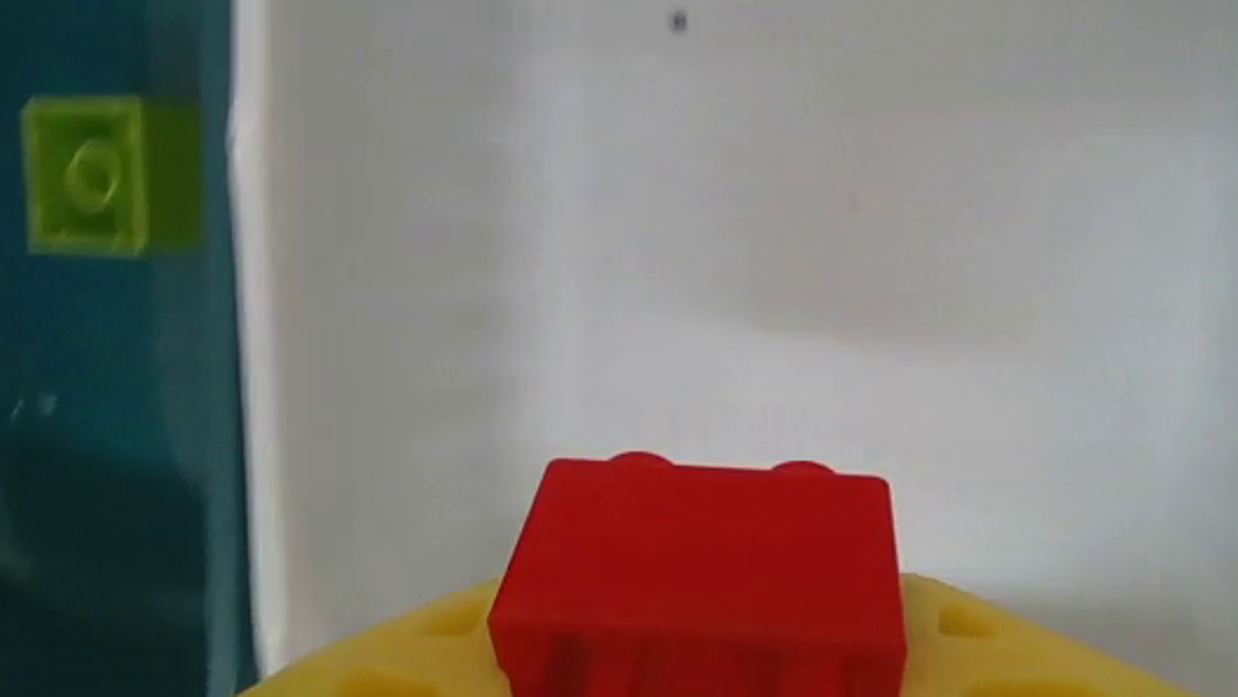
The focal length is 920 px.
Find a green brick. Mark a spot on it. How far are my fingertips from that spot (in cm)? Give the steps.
Where the fingertips would meet: at (724, 628), depth ≈ 9.3 cm
Green brick: at (111, 162), depth ≈ 19.5 cm
Forward = object depth - fingertip depth = 19.5 - 9.3 = 10.2 cm
Right of the fingertips ≈ -13.2 cm
Down from the fingertips ≈ -6.2 cm
Straight-line distance = √(forward² + right² + down²) = √(10.2² + (-13.2)² + (-6.2)²) = 17.8 cm
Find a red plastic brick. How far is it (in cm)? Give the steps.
Location: (698, 620)
Edge pixels: (497, 653), (904, 653)
Apparent size = 904 - 497 = 407 px
Actual size ≈ 3.0 cm
Distance from the camera = focal length · actual size / apparent size = 920 · 3.0 / 407 = 6.8 cm
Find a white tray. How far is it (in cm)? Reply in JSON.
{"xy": [1021, 192], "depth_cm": 16.4}
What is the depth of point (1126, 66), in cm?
15.7
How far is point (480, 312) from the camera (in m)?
0.175
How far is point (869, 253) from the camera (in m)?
0.173
